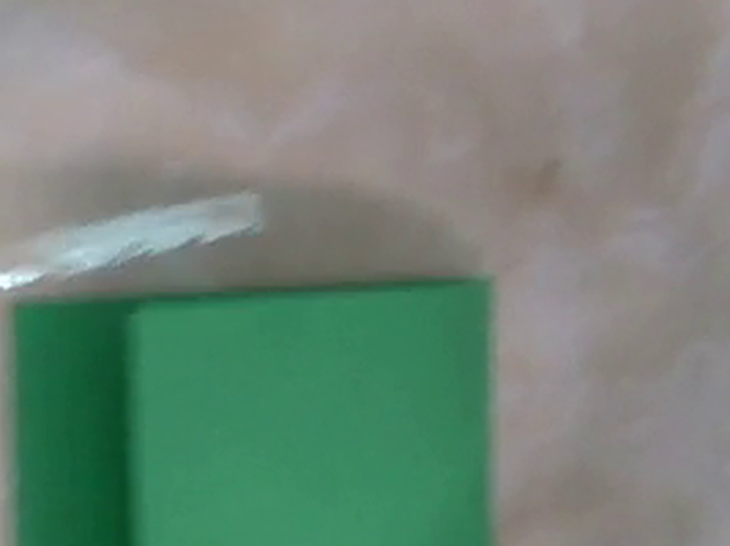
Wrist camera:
Q1. Next, the distance between point column 545, row 9 and the paper seen at column 302, row 470. Reply in plain English.
A1. Straight line: 4.7 inches.

Q2. Is point column 323, row 255 at a shallower depth than the paper seen at column 302, row 470? True or false?
A2. False

Q3. Which is nearest the camera out of point column 468, row 498 and point column 545, row 9? Reply in plain English.
A3. Point column 468, row 498 is closer to the camera.

Q4. Camera-to-point column 255, row 328 range? Reply in plain English.
A4. Roughly 6.0 inches.

Q5. Please tell me the depth of point column 512, row 105 as seen from the camera. Reply in plain English.
A5. Somewhere near 8.8 inches.

Q6. What's the spatial distance between point column 512, row 105 and point column 211, row 457? Reply in plain English.
A6. approx 4.3 inches

